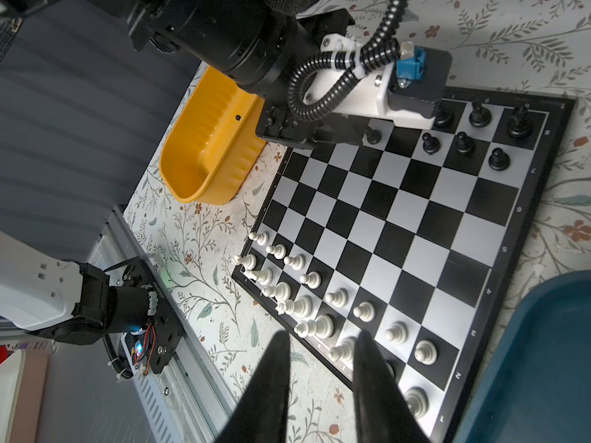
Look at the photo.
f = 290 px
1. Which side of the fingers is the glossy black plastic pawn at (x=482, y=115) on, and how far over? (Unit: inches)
Right 5.6 inches.
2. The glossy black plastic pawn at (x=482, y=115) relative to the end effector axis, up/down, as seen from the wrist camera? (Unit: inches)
Up 0.7 inches.
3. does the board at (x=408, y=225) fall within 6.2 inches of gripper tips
No.
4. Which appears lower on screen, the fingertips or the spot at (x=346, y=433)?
The spot at (x=346, y=433).
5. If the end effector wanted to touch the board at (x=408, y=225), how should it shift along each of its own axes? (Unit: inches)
Right 3.3 inches / down 2.9 inches / forward 6.6 inches.
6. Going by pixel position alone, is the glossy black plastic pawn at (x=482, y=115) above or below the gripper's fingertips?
Above.
